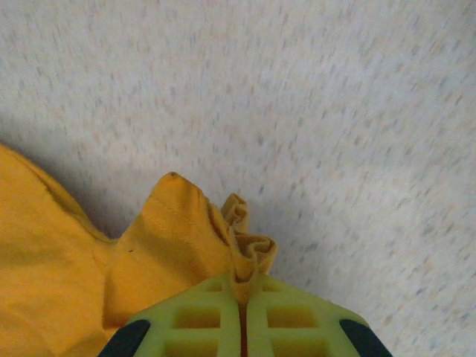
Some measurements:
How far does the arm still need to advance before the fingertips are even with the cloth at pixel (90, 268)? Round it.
about 8cm
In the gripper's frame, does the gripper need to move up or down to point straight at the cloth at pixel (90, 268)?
down
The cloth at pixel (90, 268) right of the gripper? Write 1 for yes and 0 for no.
0
